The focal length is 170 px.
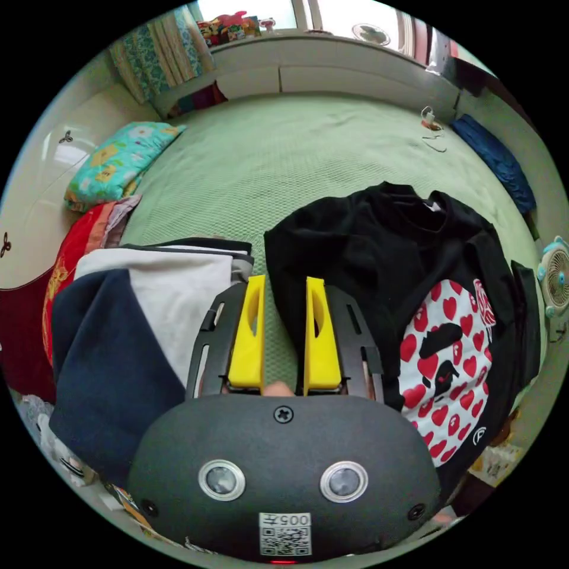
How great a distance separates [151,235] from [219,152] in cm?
32.6

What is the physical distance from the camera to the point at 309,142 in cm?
35.4

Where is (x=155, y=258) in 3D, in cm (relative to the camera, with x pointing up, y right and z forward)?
(3.9, -16.9, 17.0)

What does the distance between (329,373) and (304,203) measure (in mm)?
286

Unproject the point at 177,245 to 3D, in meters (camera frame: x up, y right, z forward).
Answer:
(0.065, -0.167, 0.213)

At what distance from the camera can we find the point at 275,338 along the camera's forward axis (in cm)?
21.7

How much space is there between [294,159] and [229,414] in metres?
0.453

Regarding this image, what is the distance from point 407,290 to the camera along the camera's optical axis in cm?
21.0

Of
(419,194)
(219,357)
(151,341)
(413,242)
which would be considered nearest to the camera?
(219,357)

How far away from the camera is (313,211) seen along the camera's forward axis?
23.0 cm

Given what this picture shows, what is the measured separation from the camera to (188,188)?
0.343 m

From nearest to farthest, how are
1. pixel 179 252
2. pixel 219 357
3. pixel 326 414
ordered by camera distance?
pixel 326 414 → pixel 219 357 → pixel 179 252

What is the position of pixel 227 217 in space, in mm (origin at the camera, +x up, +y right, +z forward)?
(135, -113, 284)

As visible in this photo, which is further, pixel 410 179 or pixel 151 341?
pixel 410 179

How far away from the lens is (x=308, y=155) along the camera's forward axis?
12.94 inches

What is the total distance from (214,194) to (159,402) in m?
0.387

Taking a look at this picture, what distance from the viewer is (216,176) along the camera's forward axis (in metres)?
0.340

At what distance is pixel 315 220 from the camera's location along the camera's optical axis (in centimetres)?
22.8

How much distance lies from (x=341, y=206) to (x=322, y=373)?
0.826 feet

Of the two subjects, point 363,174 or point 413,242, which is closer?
point 413,242

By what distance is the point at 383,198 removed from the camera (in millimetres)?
236

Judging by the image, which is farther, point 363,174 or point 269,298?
point 363,174

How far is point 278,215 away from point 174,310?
0.220 m
